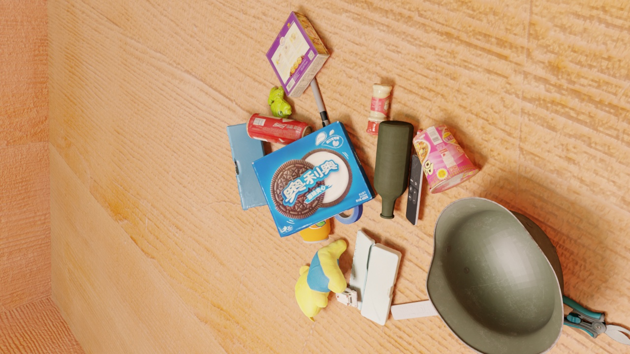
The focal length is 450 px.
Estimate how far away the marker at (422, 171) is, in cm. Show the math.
Edges: (419, 129), (420, 195)
Real span parallel to the image plane: about 13.8 cm
Span in the image = sqrt((420 - 419)^2 + (195 - 129)^2) = 66 px
Distance from the camera = focal length * real span / span in the image = 450 * 13.8 / 66 = 94.1 cm
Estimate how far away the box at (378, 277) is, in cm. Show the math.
Edges: (360, 229), (383, 325)
Real span parallel to the image plane: about 23.1 cm
Span in the image = sqrt((383 - 360)^2 + (325 - 229)^2) = 99 px
Distance from the camera = focal length * real span / span in the image = 450 * 23.1 / 99 = 105.0 cm
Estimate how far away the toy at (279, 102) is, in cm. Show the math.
Edges: (272, 87), (286, 118)
Real span parallel to the image plane: about 8.9 cm
Span in the image = sqrt((286 - 272)^2 + (118 - 87)^2) = 34 px
Distance from the camera = focal length * real span / span in the image = 450 * 8.9 / 34 = 117.8 cm
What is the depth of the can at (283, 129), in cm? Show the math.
Edges: (248, 121), (312, 132)
Real span parallel to the image plane: about 16.5 cm
Span in the image = sqrt((312 - 248)^2 + (132 - 121)^2) = 65 px
Distance from the camera = focal length * real span / span in the image = 450 * 16.5 / 65 = 114.2 cm
